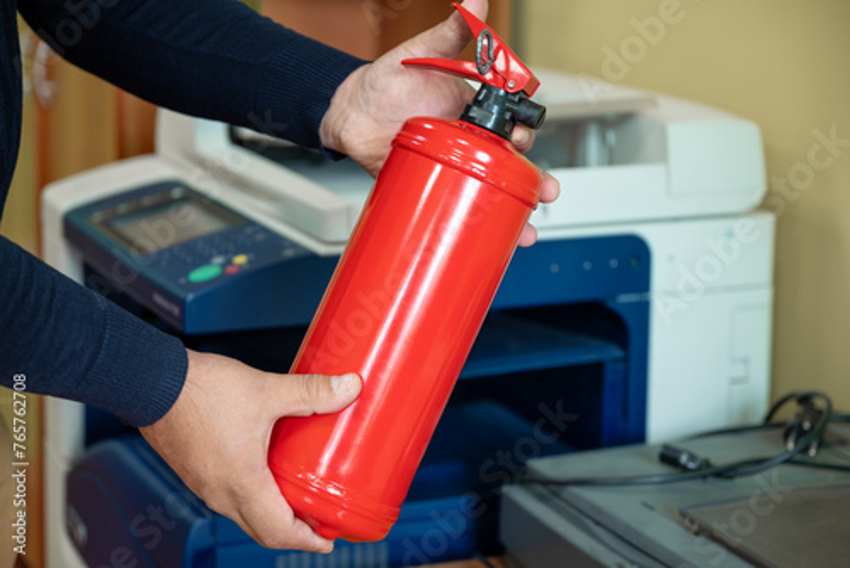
The printer control panel is how far from the camera?
1.63 m
For the log: distance between the printer control panel at x=184, y=255 and the printer display screen at x=164, y=221?
0.12 m
How much is the distance from the point at x=587, y=378 to the extinguisher neck valve at x=502, y=111?
0.55 m
Checking: how far is the printer display screen from my camera right now?
1.74 m
